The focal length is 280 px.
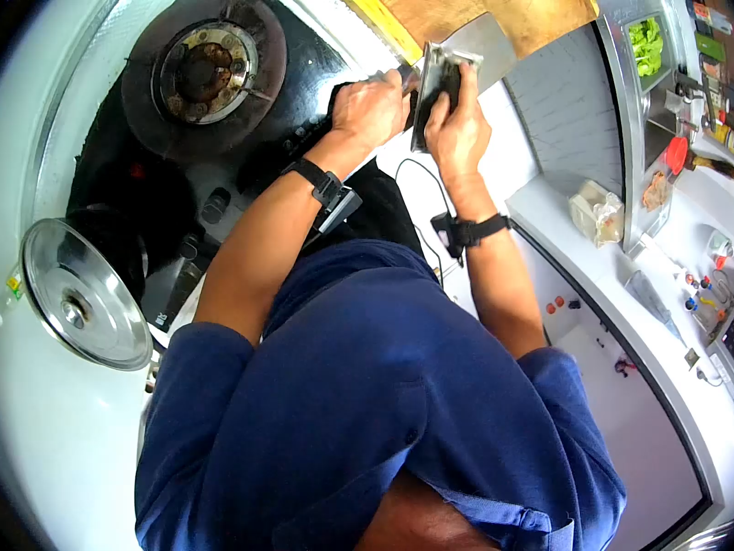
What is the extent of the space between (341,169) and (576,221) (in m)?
1.276

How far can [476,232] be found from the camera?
35.1 centimetres

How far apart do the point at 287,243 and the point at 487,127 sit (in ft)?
0.974

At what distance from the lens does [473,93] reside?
0.288m

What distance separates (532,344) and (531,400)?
13.6 cm

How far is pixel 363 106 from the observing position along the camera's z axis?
312 mm

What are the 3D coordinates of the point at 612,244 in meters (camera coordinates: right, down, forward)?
(1.160, -0.141, 0.954)

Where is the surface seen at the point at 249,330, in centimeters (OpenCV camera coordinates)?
(-11.1, 5.1, 24.4)

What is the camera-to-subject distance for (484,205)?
0.350 m

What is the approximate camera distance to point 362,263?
0.445 metres

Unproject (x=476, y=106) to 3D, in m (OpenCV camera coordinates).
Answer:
(0.139, -0.220, 0.299)

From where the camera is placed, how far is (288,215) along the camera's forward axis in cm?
28.6

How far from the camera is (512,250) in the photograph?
0.343 m

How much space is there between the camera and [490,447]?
158 mm

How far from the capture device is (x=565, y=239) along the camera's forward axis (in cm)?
121.7
